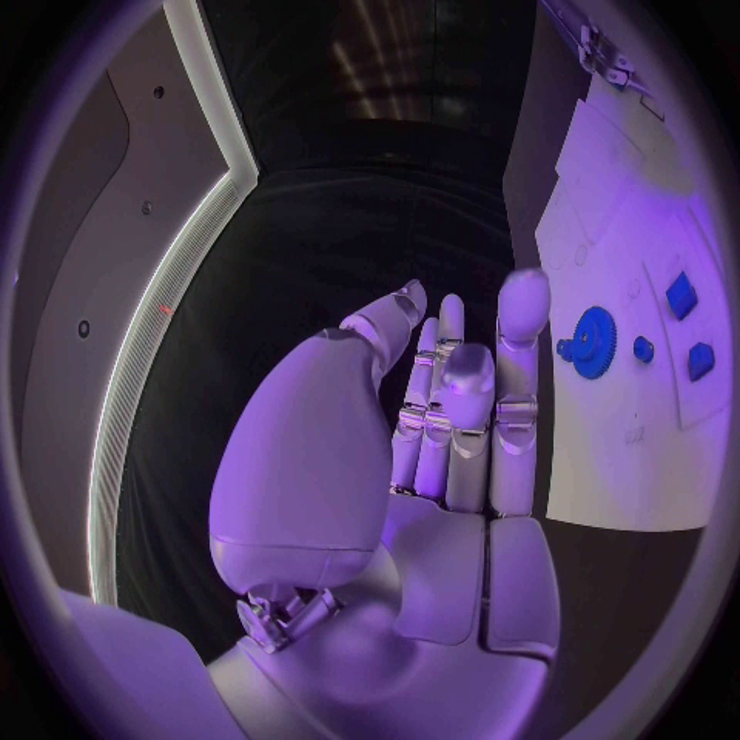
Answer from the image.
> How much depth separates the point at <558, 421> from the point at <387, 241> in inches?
approx. 25.6 in
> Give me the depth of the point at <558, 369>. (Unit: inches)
approx. 8.7 in
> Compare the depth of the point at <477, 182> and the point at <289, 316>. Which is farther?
the point at <477, 182>
